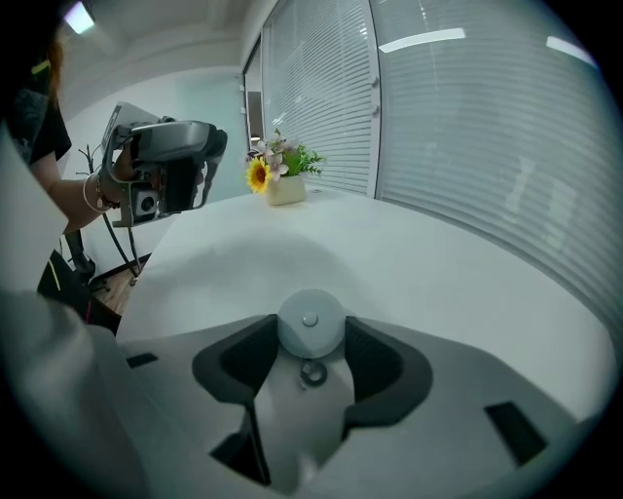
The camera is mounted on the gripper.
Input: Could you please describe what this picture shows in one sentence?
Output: A gripper with black jaws holds a small grey object over a white table, with a pot of flowers near a glass wall with blinds and a person holding a grey device on the left.
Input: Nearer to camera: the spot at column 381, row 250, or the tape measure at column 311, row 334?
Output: Looks like the tape measure at column 311, row 334.
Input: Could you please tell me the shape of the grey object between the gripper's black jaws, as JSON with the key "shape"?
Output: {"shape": "round"}
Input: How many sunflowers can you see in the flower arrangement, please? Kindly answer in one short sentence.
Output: There is one sunflower.
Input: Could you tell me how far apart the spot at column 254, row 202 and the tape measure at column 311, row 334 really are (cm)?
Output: Just about 46 cm.
